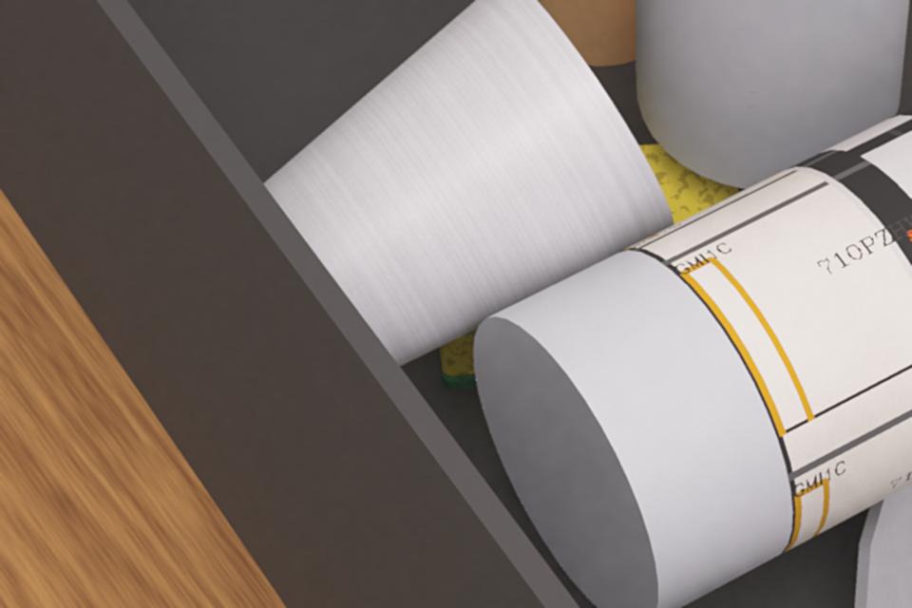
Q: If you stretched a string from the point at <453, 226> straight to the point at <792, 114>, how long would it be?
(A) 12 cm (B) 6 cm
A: A
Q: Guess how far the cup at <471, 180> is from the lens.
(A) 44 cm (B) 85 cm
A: B
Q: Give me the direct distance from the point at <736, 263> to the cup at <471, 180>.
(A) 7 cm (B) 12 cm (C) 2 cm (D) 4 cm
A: A
